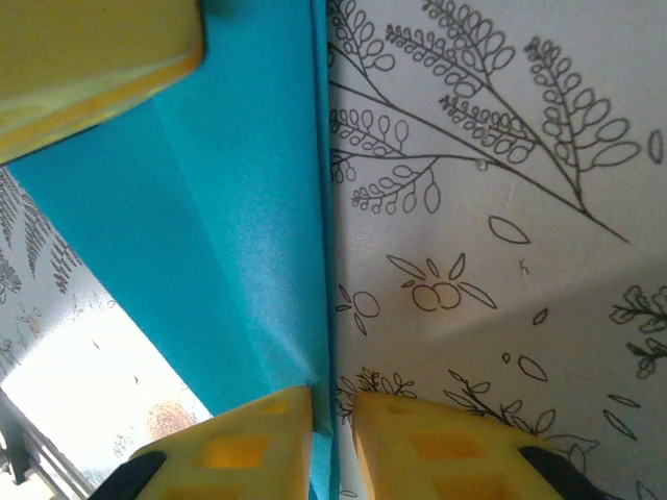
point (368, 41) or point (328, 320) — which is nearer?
point (368, 41)

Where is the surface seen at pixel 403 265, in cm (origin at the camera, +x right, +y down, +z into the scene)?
(1.2, 0.3, 7.3)

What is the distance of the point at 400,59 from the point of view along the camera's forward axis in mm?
61

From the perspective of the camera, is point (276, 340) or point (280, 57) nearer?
point (280, 57)

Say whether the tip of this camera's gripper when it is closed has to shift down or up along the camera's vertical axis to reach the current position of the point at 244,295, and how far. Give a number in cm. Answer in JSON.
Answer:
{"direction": "up", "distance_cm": 2.5}

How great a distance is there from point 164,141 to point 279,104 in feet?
0.109

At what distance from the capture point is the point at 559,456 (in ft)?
0.197

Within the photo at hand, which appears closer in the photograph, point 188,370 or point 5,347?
point 188,370

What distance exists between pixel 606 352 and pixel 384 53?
0.056 m

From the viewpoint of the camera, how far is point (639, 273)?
0.054 meters

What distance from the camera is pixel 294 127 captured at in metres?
0.069

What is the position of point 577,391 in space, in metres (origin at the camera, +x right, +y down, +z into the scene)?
(0.038, 0.022, 0.063)

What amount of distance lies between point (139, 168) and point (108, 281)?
0.033 metres

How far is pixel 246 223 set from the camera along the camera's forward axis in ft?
0.267

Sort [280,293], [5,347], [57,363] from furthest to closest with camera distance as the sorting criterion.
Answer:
[5,347]
[57,363]
[280,293]

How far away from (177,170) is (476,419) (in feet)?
0.256

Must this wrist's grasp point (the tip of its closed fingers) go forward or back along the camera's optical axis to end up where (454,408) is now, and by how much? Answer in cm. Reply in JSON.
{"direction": "back", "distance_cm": 1.7}

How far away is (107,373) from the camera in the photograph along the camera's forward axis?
0.161 meters

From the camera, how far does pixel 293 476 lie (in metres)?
0.059

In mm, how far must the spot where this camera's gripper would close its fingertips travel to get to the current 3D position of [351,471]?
20

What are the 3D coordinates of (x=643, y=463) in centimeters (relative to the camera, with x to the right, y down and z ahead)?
(4.7, 3.3, 6.2)

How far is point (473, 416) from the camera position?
7.4 centimetres

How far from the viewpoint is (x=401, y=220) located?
70 millimetres

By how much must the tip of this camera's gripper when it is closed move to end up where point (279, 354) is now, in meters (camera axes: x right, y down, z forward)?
(-0.014, -0.012, -0.002)

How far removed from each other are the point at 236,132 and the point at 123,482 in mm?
57

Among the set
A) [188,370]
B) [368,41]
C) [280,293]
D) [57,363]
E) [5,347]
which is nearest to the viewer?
[368,41]
